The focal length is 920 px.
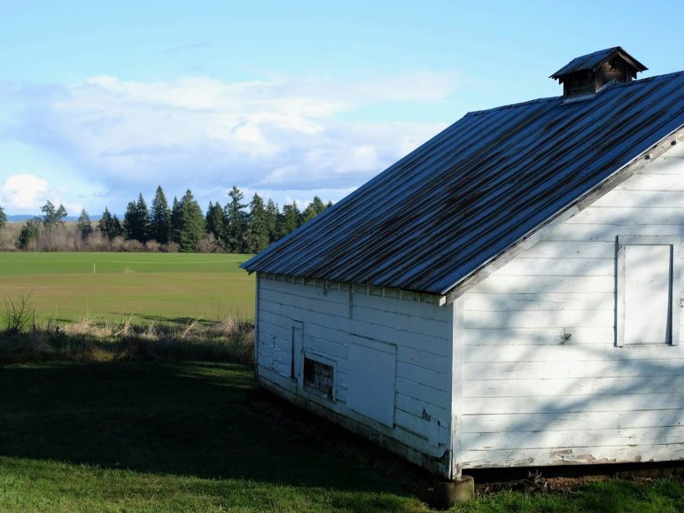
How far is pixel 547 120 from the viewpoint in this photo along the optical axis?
16.3 m

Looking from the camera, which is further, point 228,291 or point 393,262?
point 228,291

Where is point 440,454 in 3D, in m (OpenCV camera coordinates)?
(1.20, 2.42, 11.35)

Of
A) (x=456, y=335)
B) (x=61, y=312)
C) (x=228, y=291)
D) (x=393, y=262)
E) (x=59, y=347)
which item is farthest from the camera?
(x=228, y=291)

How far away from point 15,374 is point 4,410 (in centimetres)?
514

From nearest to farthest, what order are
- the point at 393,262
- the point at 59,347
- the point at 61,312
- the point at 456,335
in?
the point at 456,335
the point at 393,262
the point at 59,347
the point at 61,312

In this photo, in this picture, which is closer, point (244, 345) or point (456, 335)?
point (456, 335)

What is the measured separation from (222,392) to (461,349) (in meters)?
10.7

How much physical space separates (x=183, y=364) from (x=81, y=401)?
18.9 feet

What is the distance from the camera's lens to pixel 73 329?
29.8m

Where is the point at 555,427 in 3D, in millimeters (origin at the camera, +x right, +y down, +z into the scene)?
(2629, 2110, 11503)

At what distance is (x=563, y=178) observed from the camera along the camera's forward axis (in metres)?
12.7

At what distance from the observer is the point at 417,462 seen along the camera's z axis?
12.1 m

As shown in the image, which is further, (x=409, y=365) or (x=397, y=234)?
(x=397, y=234)

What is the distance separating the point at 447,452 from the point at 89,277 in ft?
213

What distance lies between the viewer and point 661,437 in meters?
11.9

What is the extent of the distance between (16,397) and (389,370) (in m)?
10.8

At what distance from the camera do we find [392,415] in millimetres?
12882

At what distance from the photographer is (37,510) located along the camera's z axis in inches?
422

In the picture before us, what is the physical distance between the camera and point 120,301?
52.0 metres

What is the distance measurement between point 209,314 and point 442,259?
33594 mm

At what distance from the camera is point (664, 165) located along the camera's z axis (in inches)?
467

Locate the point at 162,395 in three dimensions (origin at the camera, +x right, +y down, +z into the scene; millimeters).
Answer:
(-3998, 3098, 20574)
